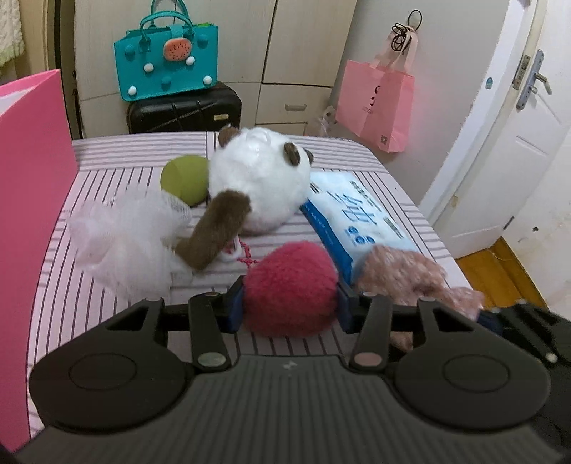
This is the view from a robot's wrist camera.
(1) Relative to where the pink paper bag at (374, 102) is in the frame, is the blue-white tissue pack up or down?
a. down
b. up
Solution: a
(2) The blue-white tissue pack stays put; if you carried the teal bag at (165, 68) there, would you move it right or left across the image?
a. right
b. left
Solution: a
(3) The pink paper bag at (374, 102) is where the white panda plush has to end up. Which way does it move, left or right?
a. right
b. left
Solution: a
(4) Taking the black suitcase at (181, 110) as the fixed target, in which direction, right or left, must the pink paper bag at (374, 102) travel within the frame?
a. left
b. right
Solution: a
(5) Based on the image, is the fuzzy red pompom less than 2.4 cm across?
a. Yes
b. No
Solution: b
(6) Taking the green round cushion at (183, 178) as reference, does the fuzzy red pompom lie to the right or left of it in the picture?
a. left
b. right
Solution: b
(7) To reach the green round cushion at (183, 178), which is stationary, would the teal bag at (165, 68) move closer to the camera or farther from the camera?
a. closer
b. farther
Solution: a
